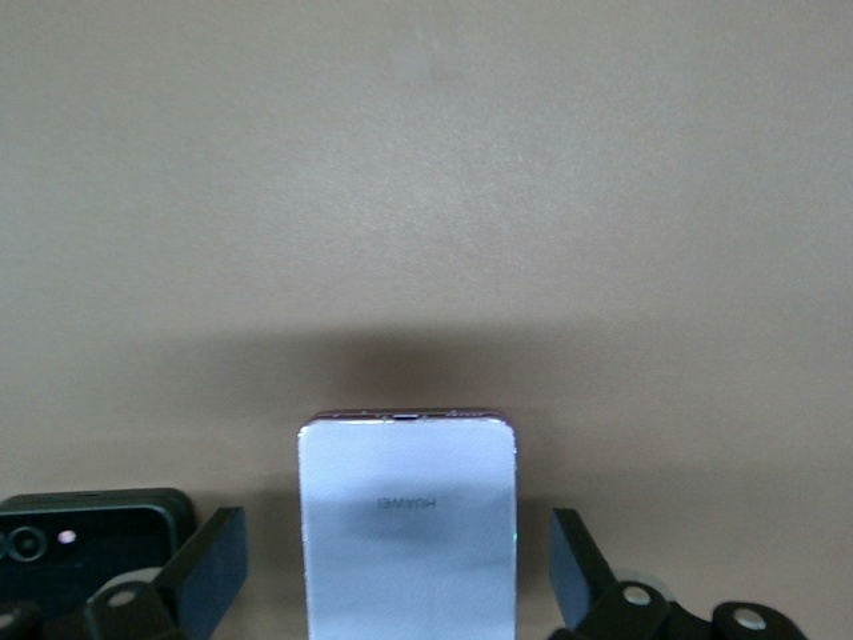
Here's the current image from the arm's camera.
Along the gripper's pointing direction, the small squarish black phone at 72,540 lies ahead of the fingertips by 1 cm.
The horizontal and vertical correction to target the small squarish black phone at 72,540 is 11 cm to the left and 1 cm down.
